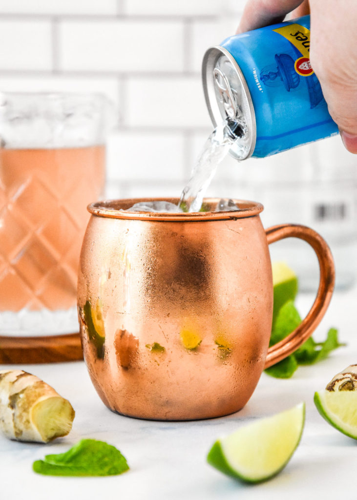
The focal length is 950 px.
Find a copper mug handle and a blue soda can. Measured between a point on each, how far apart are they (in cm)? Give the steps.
Copper mug handle: pixel (321, 291), depth ≈ 47.4 cm
Blue soda can: pixel (267, 89), depth ≈ 44.9 cm
Difference in the image plane ≈ 10.1 cm
Depth difference = 47.4 - 44.9 = 2.5 cm
Total distance = √(difference in the image plane² + depth difference²) = √(10.1² + 2.5²) = 10.4 cm
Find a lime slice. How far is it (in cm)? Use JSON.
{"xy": [260, 447], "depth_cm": 37.2}
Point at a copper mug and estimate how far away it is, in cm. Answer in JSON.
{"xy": [184, 306], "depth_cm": 41.5}
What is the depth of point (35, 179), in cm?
53.6
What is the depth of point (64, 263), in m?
0.547
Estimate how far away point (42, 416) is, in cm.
41.0
